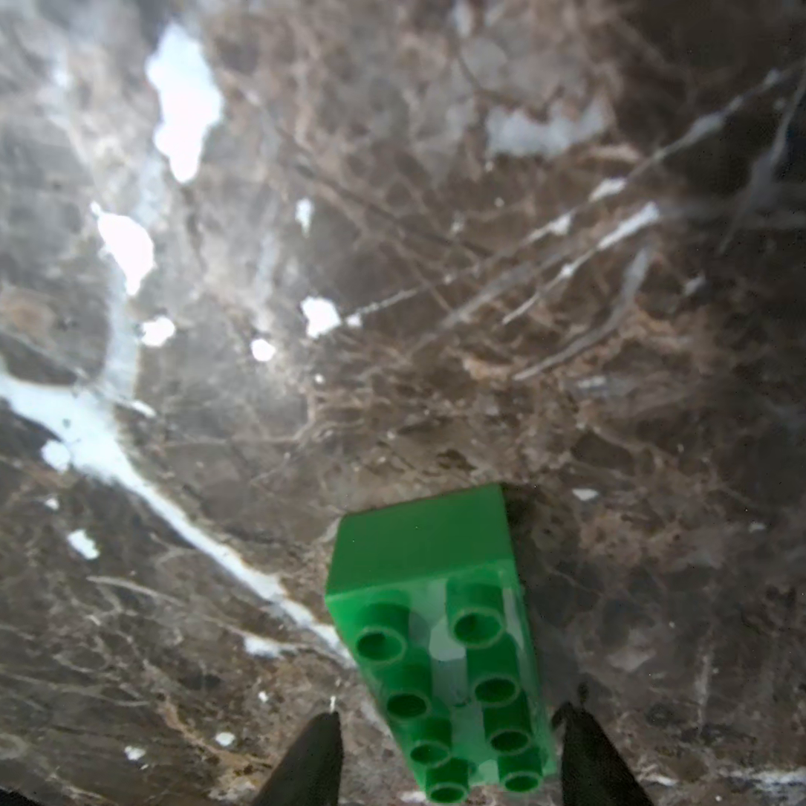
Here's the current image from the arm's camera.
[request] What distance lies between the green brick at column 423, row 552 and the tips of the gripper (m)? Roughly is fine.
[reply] 0.04 m
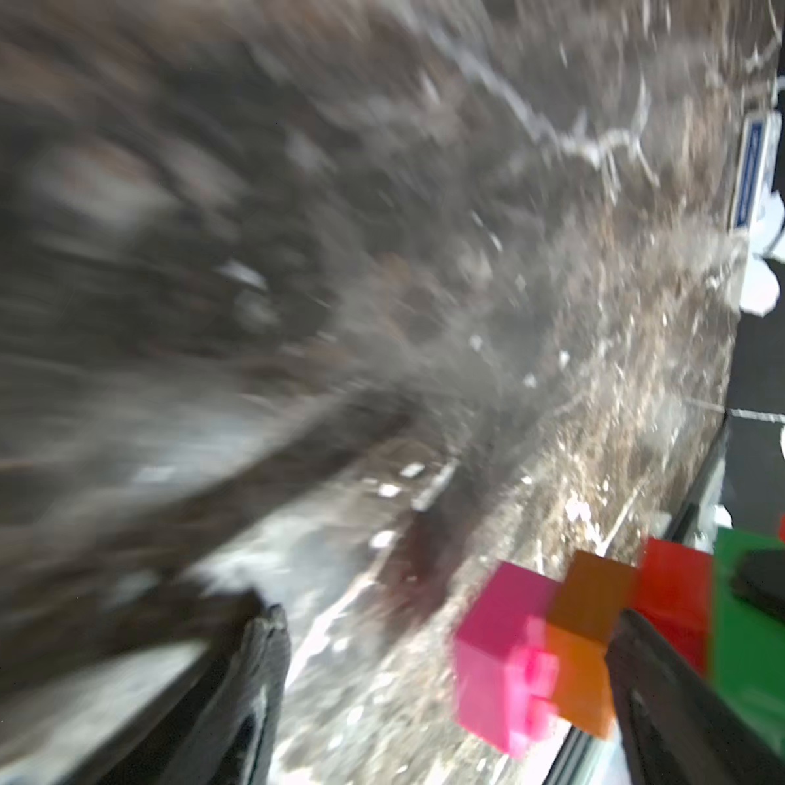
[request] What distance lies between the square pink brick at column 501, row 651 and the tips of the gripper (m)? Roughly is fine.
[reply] 0.03 m
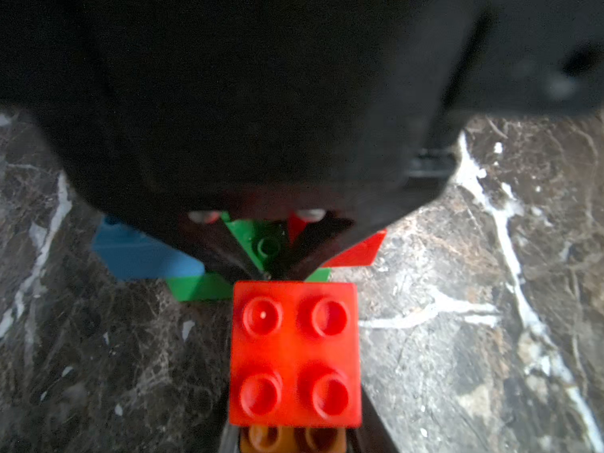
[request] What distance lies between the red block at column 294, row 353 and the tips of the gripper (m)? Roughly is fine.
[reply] 0.04 m
